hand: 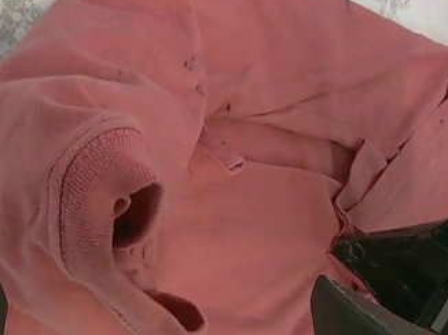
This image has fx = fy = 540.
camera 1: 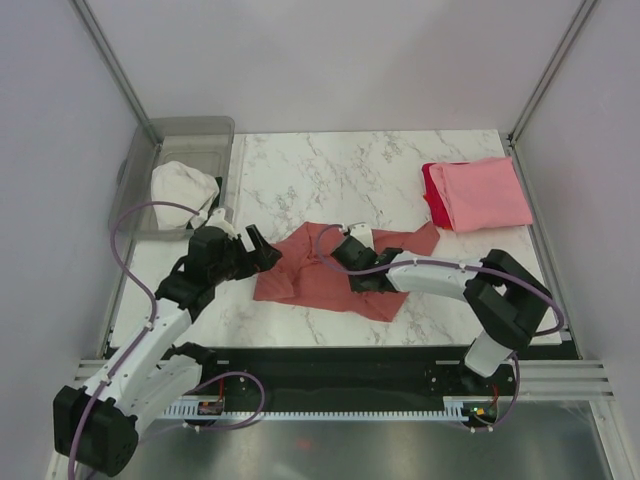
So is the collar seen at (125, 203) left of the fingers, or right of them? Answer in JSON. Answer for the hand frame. {"result": "left"}
